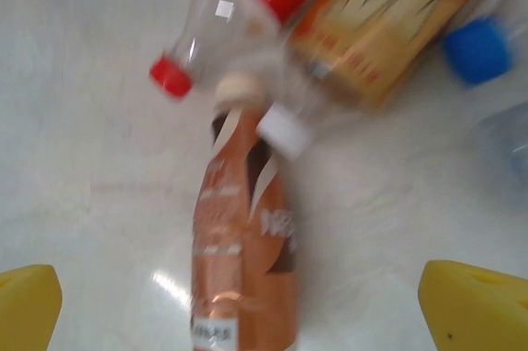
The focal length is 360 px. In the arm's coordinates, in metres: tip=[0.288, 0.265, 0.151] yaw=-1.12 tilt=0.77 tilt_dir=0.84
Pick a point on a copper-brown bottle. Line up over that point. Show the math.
Copper-brown bottle: pixel (242, 265)
Spot straight below the gripper: (316, 254)
Error right in the picture ≈ -0.027 m
Error up in the picture ≈ -0.003 m
Picture right, in the arm's axes = (cos(yaw), sin(yaw)) = (cos(-1.12), sin(-1.12)) = (0.436, -0.900)
Picture up, in the arm's axes = (-sin(yaw), cos(yaw)) = (0.900, 0.436)
Move = error right × picture right + error up × picture up = -0.027 × (0.436, -0.900) + (-0.003) × (0.900, 0.436) = (-0.014, 0.023) m
Goal = tip + move = (0.288, 0.265) + (-0.014, 0.023) = (0.274, 0.288) m
Length of the move = √((-0.014)² + 0.023²) = 0.027 m
Lined up before the move (within 0.02 m)? 0.027 ≥ 0.02, so no
